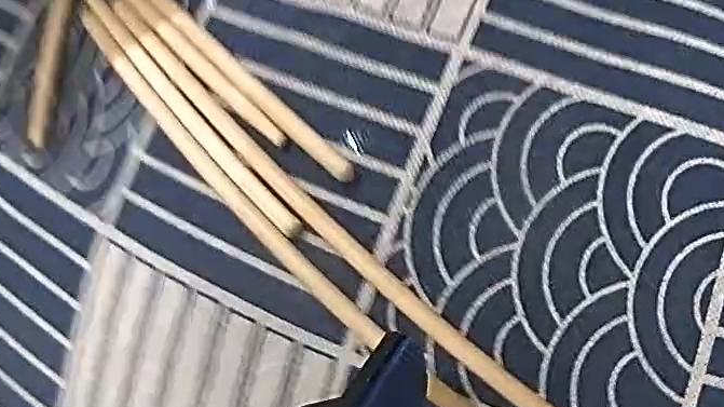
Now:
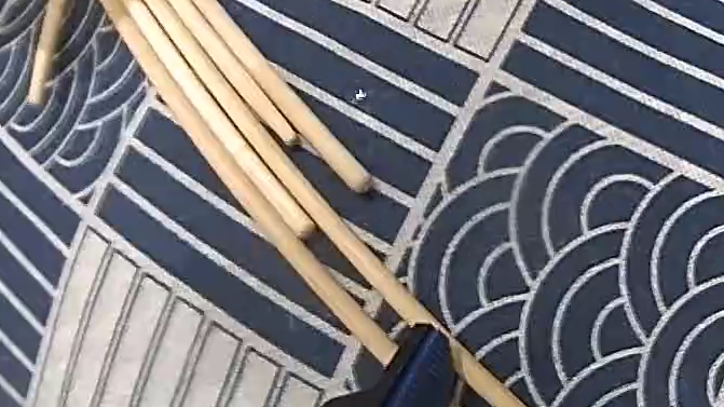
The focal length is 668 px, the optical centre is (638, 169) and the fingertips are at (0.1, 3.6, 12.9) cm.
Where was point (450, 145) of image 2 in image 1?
[431, 119]
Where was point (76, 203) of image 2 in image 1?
[93, 220]
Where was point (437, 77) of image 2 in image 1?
[412, 62]
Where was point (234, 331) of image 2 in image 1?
[250, 315]
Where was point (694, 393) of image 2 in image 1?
[682, 319]
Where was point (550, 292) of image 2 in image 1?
[536, 239]
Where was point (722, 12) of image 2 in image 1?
out of view
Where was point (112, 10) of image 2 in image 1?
[108, 45]
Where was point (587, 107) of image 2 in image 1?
[551, 70]
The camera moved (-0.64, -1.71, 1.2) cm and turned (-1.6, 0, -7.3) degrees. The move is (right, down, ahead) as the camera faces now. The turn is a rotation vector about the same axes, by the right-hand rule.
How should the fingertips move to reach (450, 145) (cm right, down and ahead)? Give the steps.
Same point in image 1: (431, 119)
Lens distortion: small
Without the rotation = (431, 119) rotated by (1.6, 0, 7.3) degrees = (440, 74)
Shift in y = 74 − 145 = -71 px
Pixels from centre = 74 − 169 = -95 px
Depth = (focal length × move down − pixels from centre × move ahead) ÷ shift = (668 × (-1.71) − (-95) × 1.2) ÷ (-71) = (-1142.28 − (-114)) ÷ (-71) = -1028.28 ÷ (-71) = 14.5 cm
Right of the camera = (x − centre x) × depth ÷ focal length = (450 − 638) × 14.5 ÷ 668 = -4.1 cm
Down from the camera = (y − centre y) × depth ÷ focal length = (145 − 169) × 14.5 ÷ 668 = -0.5 cm
Offset = (right, down, depth) − fingertips = (-4.1, -0.5, 14.5) − (0.1, 3.6, 12.9) = (-4.2, -4.1, 1.6) cm
Between the fingers? no
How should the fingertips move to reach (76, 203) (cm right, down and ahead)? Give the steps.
Same point in image 1: (93, 220)
Lens distortion: too large to triangulate
Depth by eye ≈ 12.3 cm
Right of the camera ≈ -14.2 cm
Down from the camera ≈ 0.9 cm
Offset = (right, down, depth) − fingertips = (-14.2, 0.9, 12.3) − (0.1, 3.6, 12.9) = (-14.3, -2.7, -0.6) cm
Between the fingers? no
